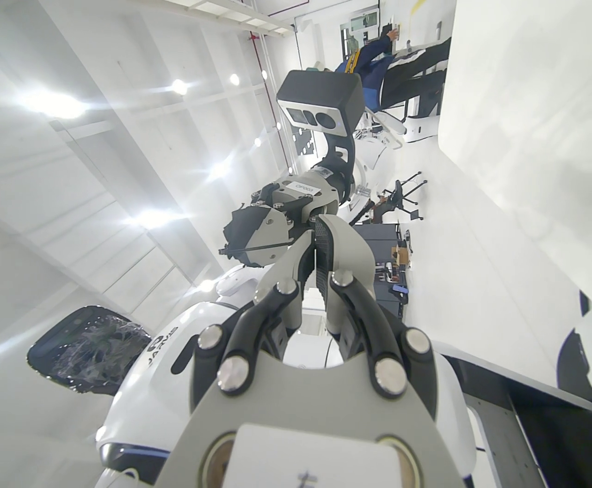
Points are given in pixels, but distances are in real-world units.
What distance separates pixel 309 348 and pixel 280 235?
0.971 ft

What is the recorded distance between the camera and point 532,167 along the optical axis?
0.23 metres

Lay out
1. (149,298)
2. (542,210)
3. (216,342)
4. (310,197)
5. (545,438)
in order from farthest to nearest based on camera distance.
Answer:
(149,298) > (545,438) > (542,210) > (310,197) > (216,342)

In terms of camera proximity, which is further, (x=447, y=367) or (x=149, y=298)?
(x=149, y=298)

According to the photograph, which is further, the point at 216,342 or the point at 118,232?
the point at 118,232

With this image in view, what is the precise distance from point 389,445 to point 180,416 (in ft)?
1.44

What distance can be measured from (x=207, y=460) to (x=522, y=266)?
1696 millimetres

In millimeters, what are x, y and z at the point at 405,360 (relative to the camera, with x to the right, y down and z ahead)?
(29, 42, 65)

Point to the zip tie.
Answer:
[252, 248]

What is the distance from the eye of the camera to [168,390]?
350 mm

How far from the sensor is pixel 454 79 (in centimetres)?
42.4

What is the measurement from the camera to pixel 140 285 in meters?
3.59

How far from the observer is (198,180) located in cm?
427.1

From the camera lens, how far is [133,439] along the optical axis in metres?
0.32

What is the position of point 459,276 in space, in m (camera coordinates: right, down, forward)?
(1.416, 0.469, 1.991)

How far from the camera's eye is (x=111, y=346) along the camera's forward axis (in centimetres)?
48.0

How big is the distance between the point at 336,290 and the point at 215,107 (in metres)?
5.55

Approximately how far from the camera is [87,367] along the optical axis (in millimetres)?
447
